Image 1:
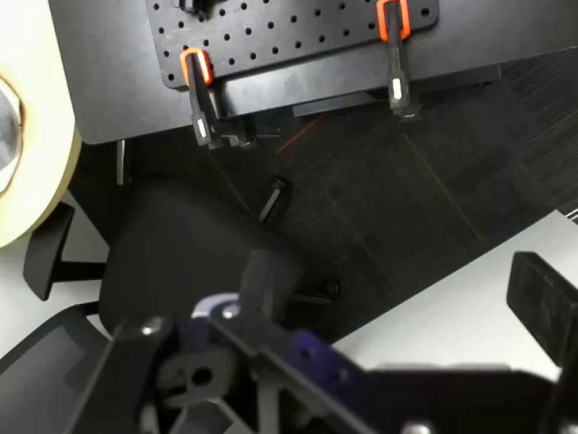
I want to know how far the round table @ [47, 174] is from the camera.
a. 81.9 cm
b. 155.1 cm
a. 81.9 cm
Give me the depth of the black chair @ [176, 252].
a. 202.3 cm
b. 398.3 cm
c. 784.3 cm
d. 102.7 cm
d. 102.7 cm
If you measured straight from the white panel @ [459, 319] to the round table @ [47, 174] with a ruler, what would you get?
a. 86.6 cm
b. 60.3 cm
a. 86.6 cm
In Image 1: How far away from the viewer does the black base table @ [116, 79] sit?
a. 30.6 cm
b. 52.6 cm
b. 52.6 cm
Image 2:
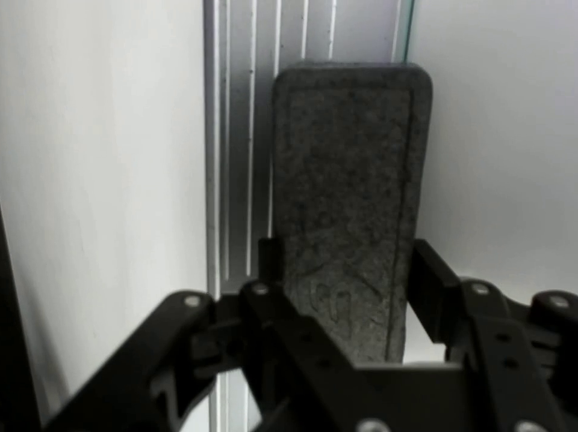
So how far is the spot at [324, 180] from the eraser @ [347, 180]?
0.7 cm
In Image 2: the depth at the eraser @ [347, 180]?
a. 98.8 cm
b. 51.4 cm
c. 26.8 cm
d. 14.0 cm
d. 14.0 cm
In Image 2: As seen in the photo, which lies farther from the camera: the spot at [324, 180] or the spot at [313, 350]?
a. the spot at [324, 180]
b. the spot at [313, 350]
a. the spot at [324, 180]
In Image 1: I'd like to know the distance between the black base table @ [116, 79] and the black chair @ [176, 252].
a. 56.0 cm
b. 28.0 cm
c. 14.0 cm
a. 56.0 cm
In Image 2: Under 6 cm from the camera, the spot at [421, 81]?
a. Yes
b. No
b. No
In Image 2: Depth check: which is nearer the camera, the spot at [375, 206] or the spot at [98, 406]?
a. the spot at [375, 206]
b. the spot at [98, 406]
b. the spot at [98, 406]
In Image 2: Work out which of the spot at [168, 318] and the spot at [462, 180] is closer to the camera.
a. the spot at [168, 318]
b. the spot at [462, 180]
a. the spot at [168, 318]
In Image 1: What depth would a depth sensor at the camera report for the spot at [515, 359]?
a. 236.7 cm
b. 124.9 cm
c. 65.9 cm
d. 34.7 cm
c. 65.9 cm
